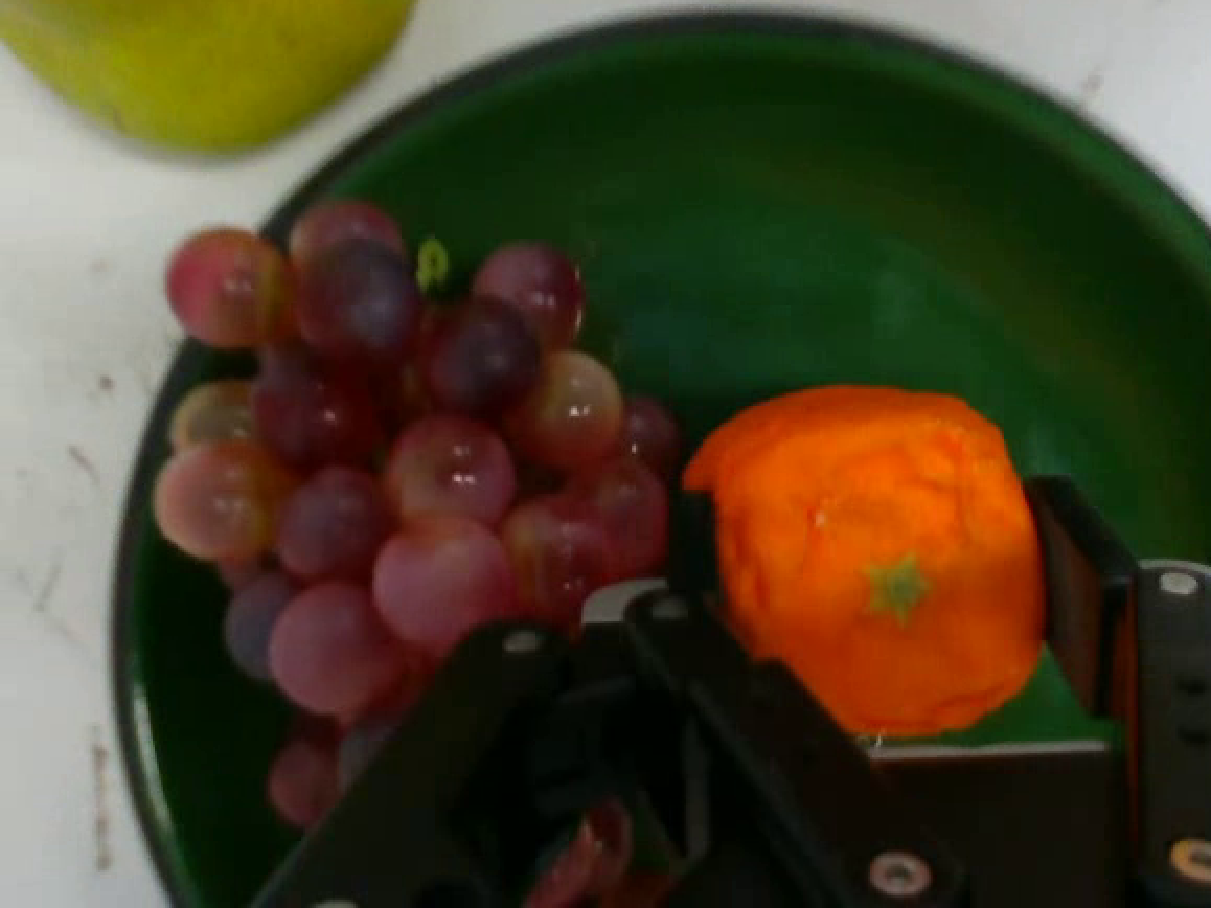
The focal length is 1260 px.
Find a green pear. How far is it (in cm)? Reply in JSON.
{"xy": [208, 9], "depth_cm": 21.1}
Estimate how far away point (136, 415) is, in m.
0.251
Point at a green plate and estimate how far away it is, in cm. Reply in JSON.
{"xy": [940, 199], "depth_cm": 23.4}
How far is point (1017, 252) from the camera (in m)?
0.235
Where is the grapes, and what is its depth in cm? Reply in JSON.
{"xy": [398, 448], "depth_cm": 20.0}
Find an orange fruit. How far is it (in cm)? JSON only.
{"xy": [879, 553], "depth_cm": 17.6}
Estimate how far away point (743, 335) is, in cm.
24.3
